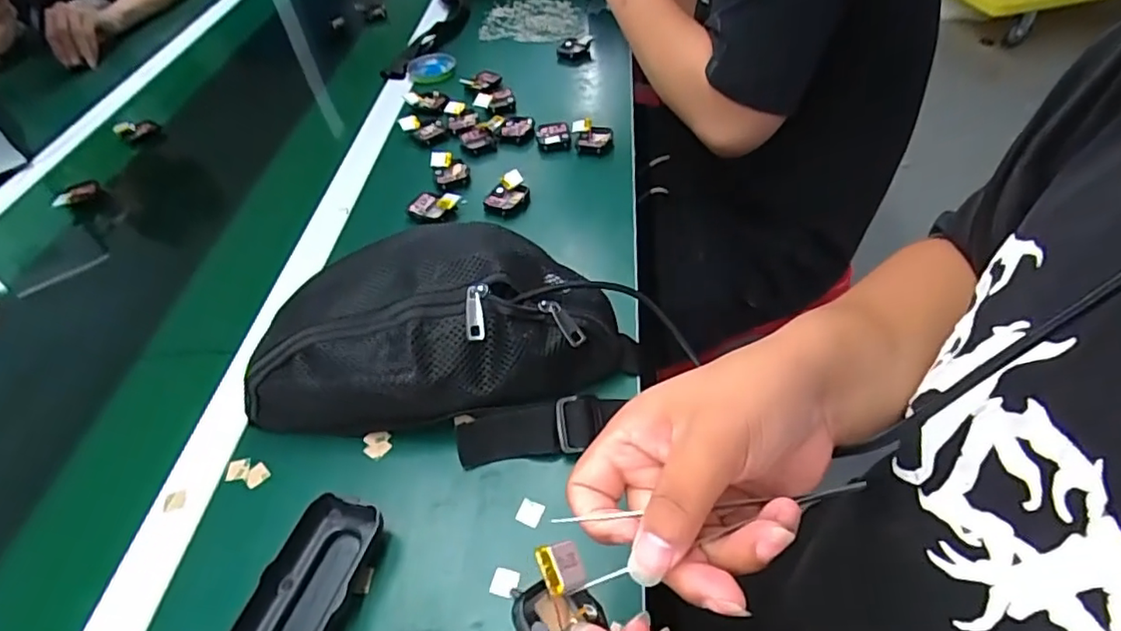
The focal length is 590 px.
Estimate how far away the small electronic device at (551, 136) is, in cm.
67.9
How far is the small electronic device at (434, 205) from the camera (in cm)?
60.4
